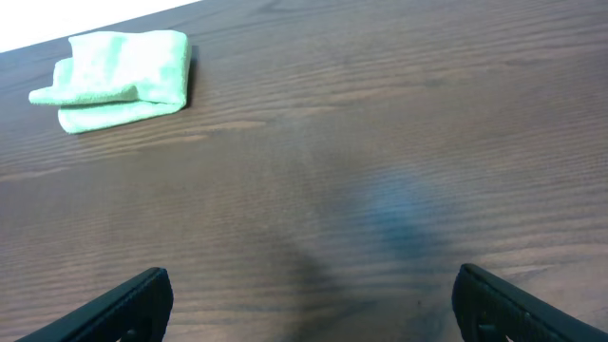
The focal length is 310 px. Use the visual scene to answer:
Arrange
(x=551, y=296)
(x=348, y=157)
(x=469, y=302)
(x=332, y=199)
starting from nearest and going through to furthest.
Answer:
(x=469, y=302)
(x=551, y=296)
(x=332, y=199)
(x=348, y=157)

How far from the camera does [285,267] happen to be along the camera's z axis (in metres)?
0.22

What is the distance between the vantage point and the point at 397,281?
199 millimetres

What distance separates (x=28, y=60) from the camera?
20.53 inches

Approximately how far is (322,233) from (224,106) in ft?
0.63

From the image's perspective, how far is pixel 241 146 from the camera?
11.83 inches

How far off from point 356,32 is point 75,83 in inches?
13.29

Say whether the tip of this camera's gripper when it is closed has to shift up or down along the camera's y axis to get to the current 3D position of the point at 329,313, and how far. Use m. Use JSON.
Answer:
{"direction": "down", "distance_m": 0.057}

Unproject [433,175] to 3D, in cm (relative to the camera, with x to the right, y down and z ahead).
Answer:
(9.9, 0.3, 24.0)

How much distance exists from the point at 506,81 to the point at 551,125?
2.43 inches

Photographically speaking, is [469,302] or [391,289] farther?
[391,289]

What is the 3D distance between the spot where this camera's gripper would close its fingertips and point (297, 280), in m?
0.12

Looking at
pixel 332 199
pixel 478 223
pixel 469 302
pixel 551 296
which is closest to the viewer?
pixel 469 302

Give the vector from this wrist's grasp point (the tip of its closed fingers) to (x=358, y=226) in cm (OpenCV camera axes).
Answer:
(3.9, 0.7, 13.2)

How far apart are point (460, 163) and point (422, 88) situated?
9.5 cm

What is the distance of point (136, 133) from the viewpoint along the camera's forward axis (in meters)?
0.34

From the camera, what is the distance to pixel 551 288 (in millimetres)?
180

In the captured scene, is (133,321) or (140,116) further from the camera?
(140,116)

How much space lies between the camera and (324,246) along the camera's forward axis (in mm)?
223

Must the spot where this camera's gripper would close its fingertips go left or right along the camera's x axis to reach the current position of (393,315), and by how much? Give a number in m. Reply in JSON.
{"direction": "right", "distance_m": 0.055}

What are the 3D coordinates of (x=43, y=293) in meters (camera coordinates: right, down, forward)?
(-0.212, 0.098, 0.246)

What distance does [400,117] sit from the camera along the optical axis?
0.28 metres

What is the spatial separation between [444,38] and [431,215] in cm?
22.3

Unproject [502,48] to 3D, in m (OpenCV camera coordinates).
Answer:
(0.199, -0.125, 0.311)

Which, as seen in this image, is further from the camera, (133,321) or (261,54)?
(261,54)

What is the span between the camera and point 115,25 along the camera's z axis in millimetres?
545

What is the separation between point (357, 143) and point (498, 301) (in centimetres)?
21.1
